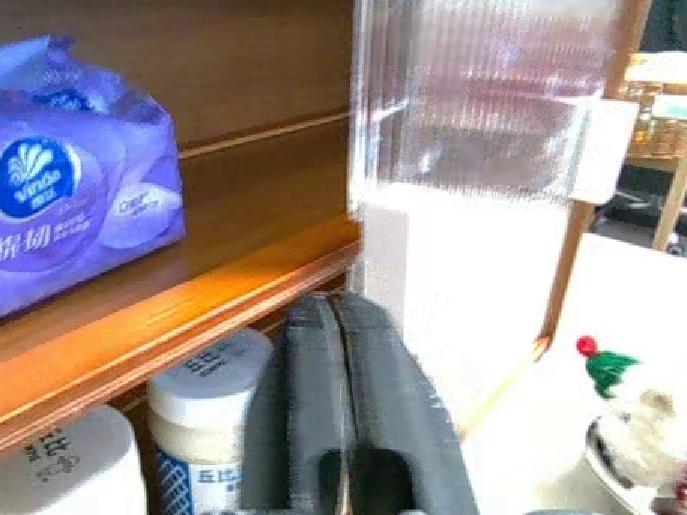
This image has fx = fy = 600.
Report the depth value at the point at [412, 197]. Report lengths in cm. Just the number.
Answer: 22.6
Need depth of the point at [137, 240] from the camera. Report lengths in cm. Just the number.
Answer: 21.3
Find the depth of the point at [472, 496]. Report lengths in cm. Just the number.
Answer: 6.5
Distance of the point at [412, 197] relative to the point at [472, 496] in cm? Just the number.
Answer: 16.8
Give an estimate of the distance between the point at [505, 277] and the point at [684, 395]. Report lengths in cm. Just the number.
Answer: 10.7
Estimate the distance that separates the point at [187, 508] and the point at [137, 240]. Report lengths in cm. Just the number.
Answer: 13.2
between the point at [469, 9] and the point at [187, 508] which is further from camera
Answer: point at [187, 508]
